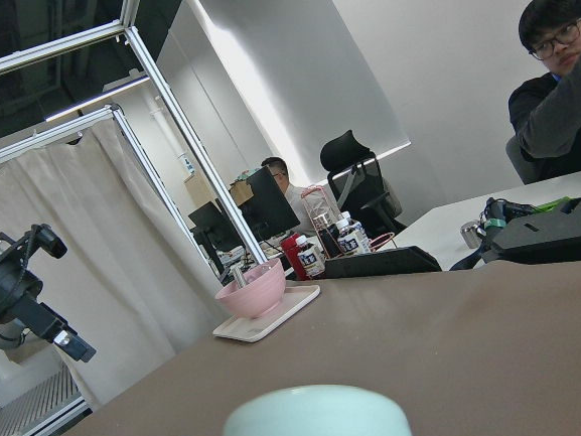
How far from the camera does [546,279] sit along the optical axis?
613mm

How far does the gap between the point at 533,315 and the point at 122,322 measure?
5.184ft

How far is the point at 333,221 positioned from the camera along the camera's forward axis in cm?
125.5

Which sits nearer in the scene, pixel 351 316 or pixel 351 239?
pixel 351 316

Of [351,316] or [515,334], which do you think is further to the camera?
[351,316]

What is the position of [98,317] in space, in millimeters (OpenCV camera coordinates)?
(-733, 380, 1766)

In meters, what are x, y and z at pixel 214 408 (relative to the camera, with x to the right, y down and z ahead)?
(-0.129, 0.325, 0.800)

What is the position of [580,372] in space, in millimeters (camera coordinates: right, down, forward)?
(261, 139, 428)

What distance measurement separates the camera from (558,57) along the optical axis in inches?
50.68

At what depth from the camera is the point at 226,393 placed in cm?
83.6

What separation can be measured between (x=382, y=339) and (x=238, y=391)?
0.280 m

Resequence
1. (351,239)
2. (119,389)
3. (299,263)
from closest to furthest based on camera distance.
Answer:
(351,239) → (299,263) → (119,389)

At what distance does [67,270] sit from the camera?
1763 mm

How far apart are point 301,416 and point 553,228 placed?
691 millimetres

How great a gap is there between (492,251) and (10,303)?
2.333 feet

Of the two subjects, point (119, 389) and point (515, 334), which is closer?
point (515, 334)

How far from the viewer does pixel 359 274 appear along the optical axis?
1.074 meters

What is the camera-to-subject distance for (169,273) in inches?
75.77

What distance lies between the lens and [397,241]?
63.26 inches

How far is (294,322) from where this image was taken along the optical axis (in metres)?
1.006

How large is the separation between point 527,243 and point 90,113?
1.779m

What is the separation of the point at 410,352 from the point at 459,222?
2.891ft

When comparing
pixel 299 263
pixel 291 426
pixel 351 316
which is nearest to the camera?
pixel 291 426
